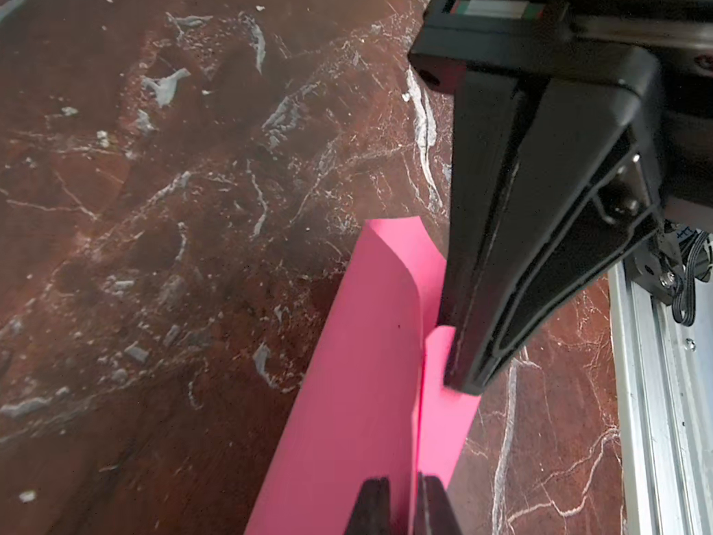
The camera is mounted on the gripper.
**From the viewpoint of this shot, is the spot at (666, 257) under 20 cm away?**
nope

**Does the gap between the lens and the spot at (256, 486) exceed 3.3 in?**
yep

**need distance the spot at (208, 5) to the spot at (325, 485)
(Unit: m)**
Best guess: 0.230 m.

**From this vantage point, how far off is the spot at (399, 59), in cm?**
The depth is 31.1 cm.

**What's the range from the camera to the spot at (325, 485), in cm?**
That's 12.0 cm.

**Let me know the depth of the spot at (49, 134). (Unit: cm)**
I'd say 18.1 cm.

